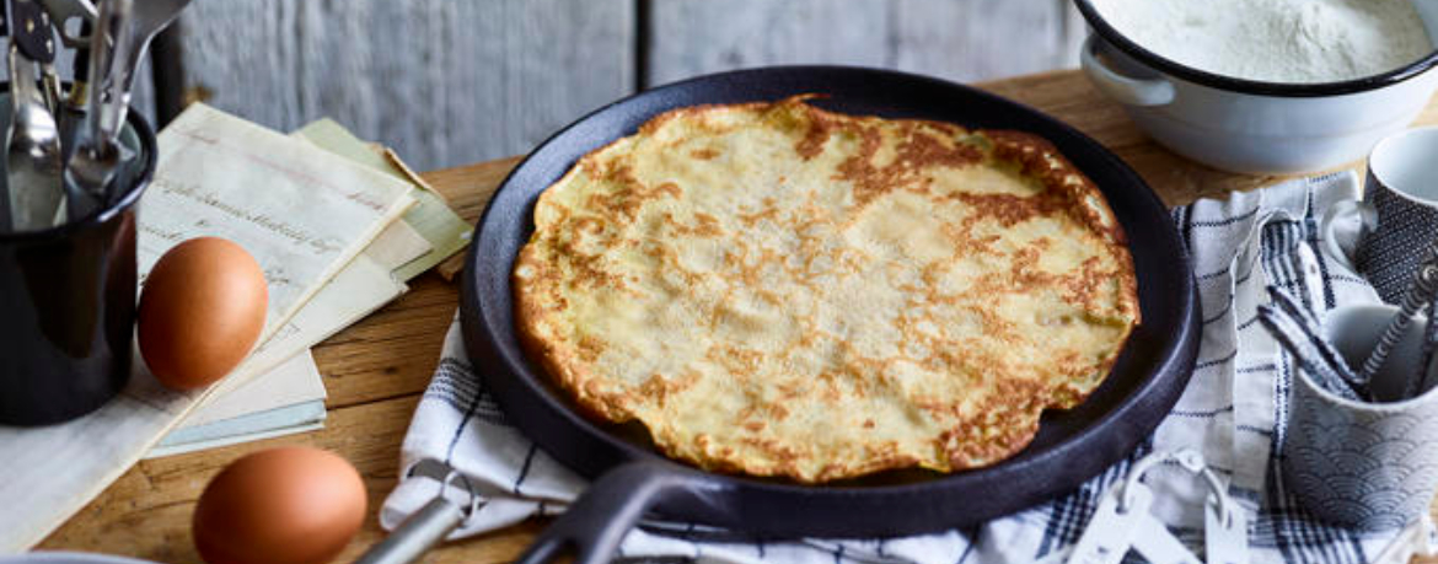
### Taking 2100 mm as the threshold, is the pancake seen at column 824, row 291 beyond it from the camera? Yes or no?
No

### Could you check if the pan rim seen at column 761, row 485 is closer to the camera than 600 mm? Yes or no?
No

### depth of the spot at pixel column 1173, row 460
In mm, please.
865 mm from the camera.

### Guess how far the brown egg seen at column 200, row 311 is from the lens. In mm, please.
I'd say 874 mm.

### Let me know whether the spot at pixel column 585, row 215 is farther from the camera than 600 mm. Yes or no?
Yes

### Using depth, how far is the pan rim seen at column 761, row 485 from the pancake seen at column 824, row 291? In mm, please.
About 112 mm.

